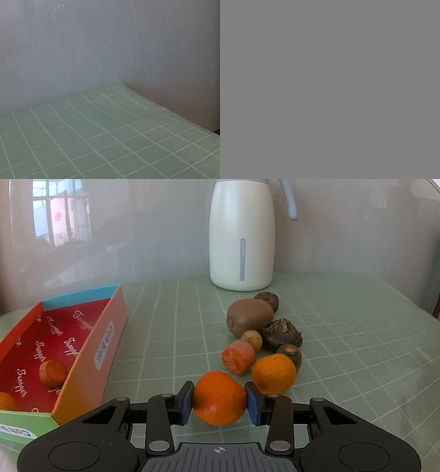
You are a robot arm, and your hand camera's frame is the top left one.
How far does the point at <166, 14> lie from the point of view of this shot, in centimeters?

I'd estimate 64.3cm.

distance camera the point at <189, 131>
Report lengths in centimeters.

It's roughly 35.0cm from the lens.

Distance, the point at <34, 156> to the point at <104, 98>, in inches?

About 8.9in.

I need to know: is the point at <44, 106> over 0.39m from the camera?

Yes.

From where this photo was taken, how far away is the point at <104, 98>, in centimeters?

It's about 51.2cm away.

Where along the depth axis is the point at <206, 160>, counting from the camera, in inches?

Around 10.8in.

